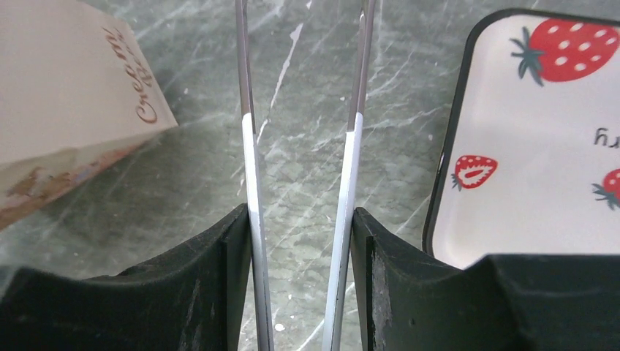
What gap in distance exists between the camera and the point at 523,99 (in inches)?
11.38

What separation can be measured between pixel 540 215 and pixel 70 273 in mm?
463

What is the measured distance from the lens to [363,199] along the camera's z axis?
29.9cm

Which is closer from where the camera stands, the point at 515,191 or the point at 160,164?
the point at 515,191

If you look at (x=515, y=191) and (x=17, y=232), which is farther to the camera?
(x=17, y=232)

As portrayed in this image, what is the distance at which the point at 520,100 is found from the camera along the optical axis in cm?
29.0

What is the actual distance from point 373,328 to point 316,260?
21.1cm

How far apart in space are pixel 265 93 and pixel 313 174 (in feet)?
0.334

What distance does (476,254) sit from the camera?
27.2 cm

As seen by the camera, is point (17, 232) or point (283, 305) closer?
point (283, 305)

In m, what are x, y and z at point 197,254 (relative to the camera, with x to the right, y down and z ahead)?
(-0.032, 0.022, 0.086)

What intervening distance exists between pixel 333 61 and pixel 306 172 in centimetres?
11.9

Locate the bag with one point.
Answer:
[65, 110]

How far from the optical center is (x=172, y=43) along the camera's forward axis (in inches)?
14.34

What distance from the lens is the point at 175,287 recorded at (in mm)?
63

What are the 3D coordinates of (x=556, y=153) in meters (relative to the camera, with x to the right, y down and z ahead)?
(0.213, -0.018, 0.277)

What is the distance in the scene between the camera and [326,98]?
0.323 m

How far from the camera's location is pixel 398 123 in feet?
1.008
